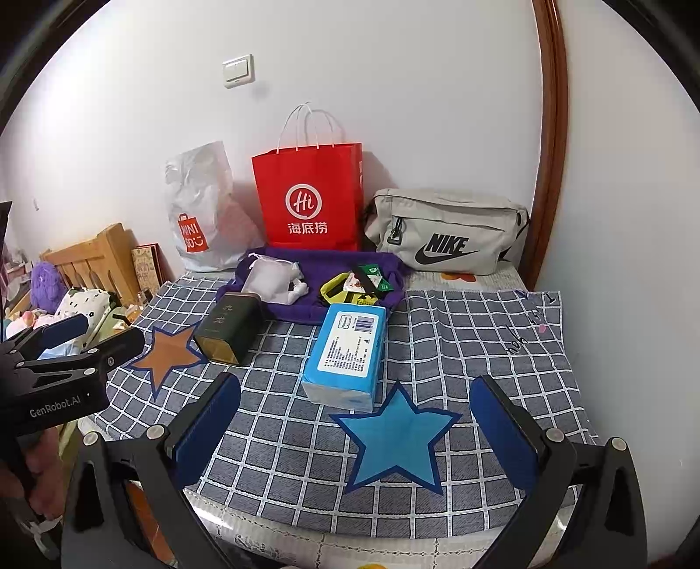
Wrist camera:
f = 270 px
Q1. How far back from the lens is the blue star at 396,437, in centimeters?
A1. 30.3

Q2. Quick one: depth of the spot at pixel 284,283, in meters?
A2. 0.525

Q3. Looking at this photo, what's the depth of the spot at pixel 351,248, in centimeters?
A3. 62.5

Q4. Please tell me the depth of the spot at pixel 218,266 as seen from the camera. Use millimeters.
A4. 620

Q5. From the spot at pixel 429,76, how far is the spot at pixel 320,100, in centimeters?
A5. 27.1

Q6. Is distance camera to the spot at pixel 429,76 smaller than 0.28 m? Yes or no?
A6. No.

